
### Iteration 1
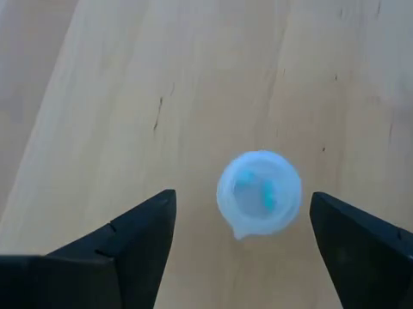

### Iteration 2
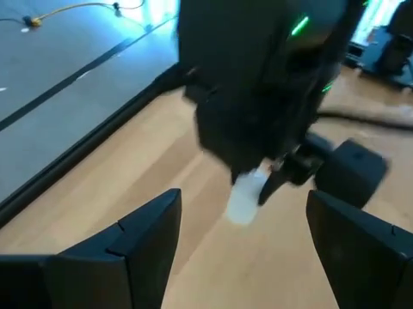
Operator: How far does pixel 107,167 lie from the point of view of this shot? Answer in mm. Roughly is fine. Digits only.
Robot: 459
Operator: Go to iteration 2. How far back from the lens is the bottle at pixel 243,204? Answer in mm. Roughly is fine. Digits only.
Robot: 297
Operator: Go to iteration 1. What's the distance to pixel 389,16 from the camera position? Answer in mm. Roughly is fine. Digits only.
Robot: 178
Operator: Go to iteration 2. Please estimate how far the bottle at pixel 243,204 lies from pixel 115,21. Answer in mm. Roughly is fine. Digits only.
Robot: 2505
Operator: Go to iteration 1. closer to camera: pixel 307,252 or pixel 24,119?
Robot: pixel 307,252
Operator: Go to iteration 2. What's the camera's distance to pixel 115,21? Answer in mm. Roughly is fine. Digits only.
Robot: 2363
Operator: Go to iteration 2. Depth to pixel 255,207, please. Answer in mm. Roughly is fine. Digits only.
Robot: 296
